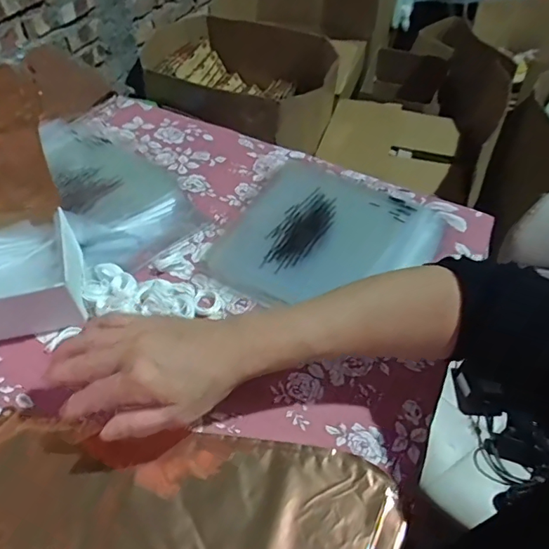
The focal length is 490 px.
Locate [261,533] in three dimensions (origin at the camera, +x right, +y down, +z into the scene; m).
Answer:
(-0.010, 0.197, 0.373)

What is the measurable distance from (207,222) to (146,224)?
0.072 m

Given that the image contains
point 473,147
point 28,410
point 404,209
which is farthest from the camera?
point 473,147

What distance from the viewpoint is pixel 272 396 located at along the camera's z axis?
0.450 m

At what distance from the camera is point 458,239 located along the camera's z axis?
57.4 cm

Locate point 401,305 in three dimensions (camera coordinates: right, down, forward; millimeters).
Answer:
(99, 24, 384)

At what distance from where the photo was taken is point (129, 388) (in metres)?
0.347

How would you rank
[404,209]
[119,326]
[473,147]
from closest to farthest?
[119,326]
[404,209]
[473,147]

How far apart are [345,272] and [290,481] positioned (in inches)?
9.27

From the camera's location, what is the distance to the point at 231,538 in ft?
1.215

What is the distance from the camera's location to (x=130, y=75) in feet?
4.873

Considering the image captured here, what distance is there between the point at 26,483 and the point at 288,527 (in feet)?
0.700

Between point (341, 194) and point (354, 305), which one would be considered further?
point (341, 194)

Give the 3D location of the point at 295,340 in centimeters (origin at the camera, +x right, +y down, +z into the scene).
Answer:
(1.6, 5.0, 37.4)

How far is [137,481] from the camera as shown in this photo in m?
0.407

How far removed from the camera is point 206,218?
599 millimetres

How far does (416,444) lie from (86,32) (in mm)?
1317

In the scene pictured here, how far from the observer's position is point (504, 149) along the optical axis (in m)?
1.031

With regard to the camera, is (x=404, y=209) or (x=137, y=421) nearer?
(x=137, y=421)

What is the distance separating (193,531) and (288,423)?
0.115 metres

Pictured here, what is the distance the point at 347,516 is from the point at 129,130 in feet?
1.902

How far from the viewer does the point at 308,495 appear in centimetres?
39.2

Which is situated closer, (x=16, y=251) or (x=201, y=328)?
(x=201, y=328)
